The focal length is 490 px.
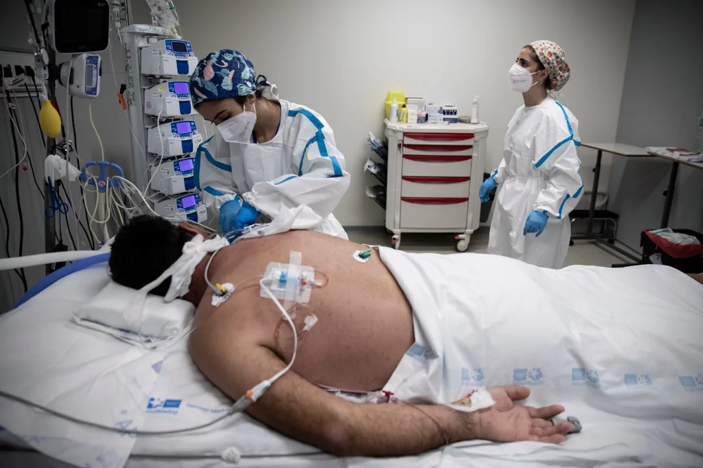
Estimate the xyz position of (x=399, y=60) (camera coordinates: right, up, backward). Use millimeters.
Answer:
(376, 1370, -3832)

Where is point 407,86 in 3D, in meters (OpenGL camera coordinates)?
(0.45, 1.18, -3.89)

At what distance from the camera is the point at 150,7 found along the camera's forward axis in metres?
2.60

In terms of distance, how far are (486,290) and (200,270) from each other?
83 cm

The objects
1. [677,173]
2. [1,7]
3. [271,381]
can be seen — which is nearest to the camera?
[271,381]

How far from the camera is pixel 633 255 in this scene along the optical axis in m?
3.67

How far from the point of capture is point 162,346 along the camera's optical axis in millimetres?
1337

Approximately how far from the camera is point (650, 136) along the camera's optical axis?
3678 mm

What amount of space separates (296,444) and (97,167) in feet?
7.69

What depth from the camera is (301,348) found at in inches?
47.5

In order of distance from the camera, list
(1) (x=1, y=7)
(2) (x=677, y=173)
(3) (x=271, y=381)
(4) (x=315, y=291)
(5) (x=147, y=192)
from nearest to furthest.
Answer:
1. (3) (x=271, y=381)
2. (4) (x=315, y=291)
3. (1) (x=1, y=7)
4. (5) (x=147, y=192)
5. (2) (x=677, y=173)

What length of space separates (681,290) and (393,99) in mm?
2697

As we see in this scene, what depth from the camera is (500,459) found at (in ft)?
3.52

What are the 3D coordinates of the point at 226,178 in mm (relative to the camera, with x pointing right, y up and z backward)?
(-515, 231, -2014)

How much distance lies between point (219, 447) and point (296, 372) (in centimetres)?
23

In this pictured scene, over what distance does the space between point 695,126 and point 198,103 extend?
125 inches

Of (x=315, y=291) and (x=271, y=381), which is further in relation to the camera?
(x=315, y=291)

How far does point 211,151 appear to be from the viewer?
6.49 feet

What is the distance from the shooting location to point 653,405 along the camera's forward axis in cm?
118

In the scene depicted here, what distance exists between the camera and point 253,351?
1.11 meters

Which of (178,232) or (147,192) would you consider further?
(147,192)

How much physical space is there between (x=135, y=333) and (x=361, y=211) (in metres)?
2.95

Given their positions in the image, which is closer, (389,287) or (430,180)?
(389,287)
